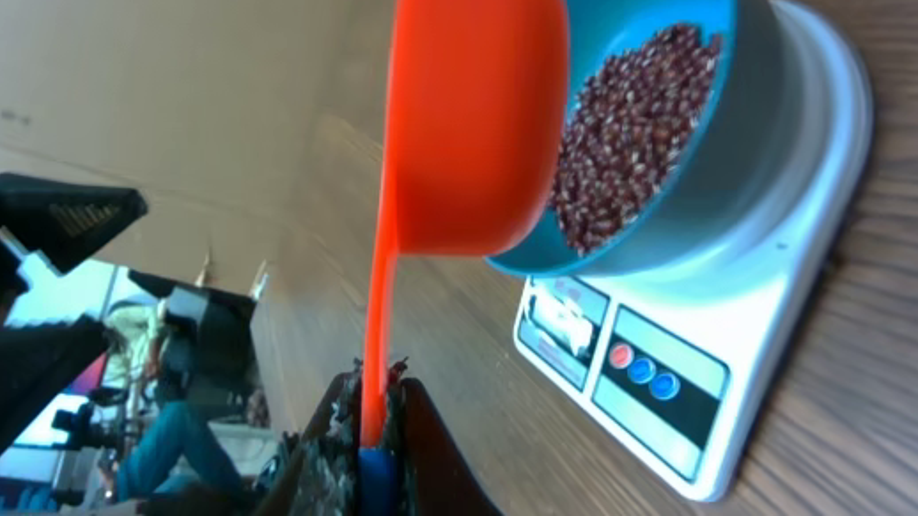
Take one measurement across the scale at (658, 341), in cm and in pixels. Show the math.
Real size: about 18.6 cm
Edges: (596, 419), (871, 104)
Size in pixels = sqrt((871 - 596)^2 + (419 - 104)^2) = 418 px
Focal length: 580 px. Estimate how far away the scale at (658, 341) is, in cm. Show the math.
Depth = focal length * real size / size in pixels = 580 * 18.6 / 418 = 25.8 cm
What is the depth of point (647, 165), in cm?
25.9
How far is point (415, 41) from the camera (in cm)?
9.1
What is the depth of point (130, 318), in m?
3.830
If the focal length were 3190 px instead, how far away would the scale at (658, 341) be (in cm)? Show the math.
Depth = focal length * real size / size in pixels = 3190 * 18.6 / 418 = 141.9 cm
